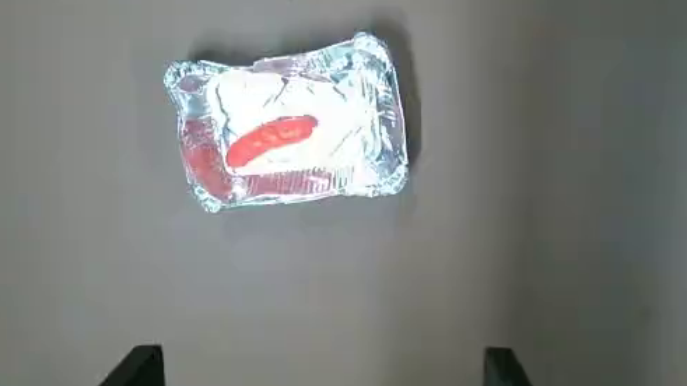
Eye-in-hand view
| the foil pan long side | 230 mm. |
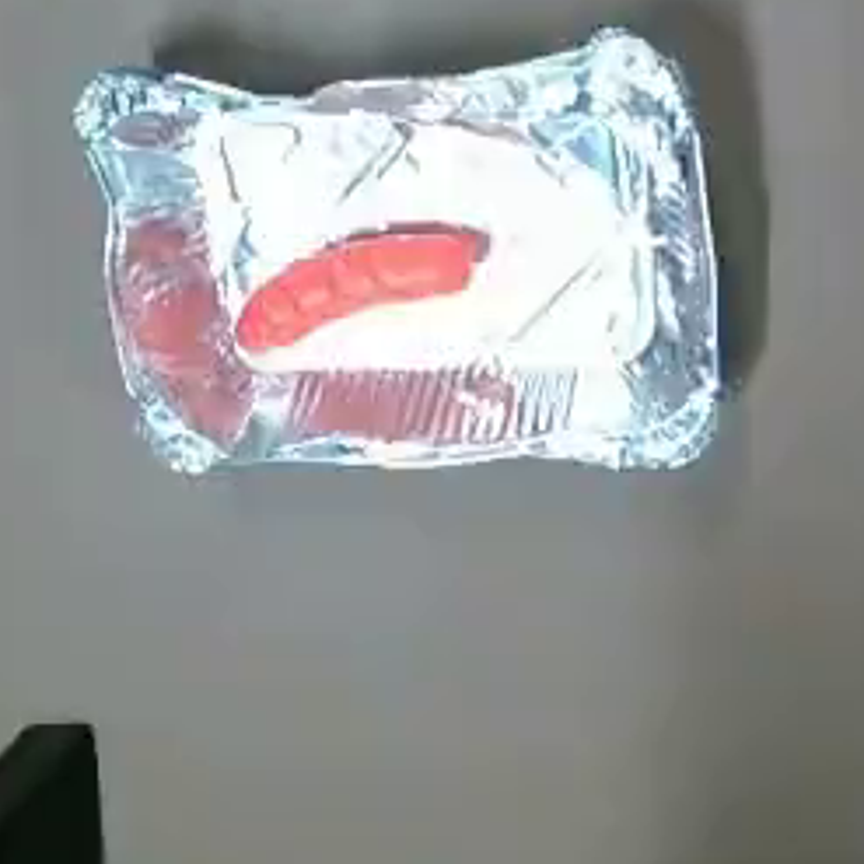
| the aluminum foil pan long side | 229 mm. |
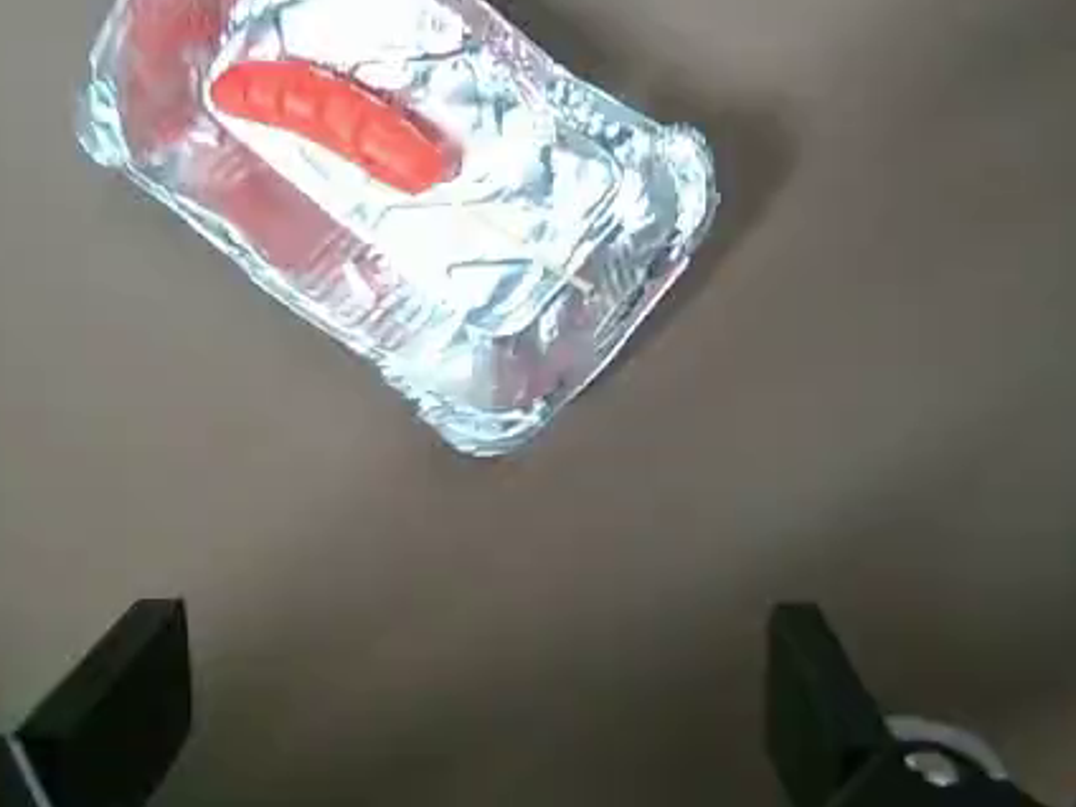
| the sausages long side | 102 mm. |
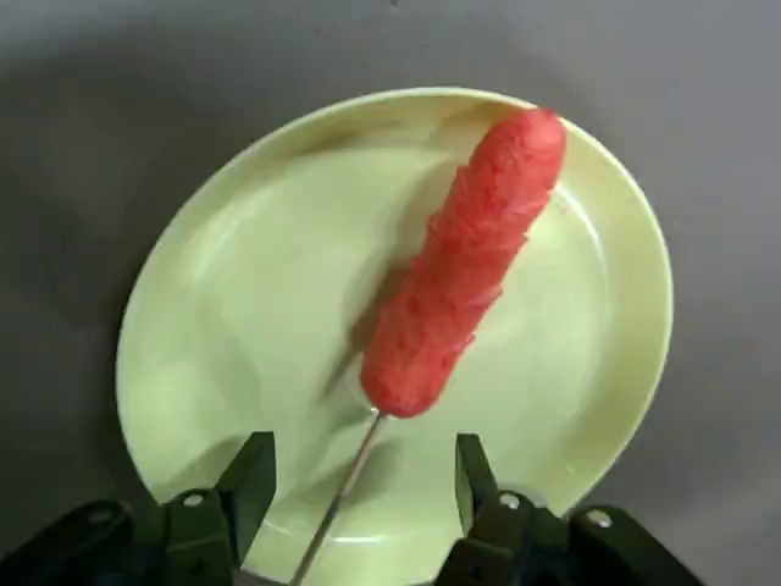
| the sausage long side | 91 mm. |
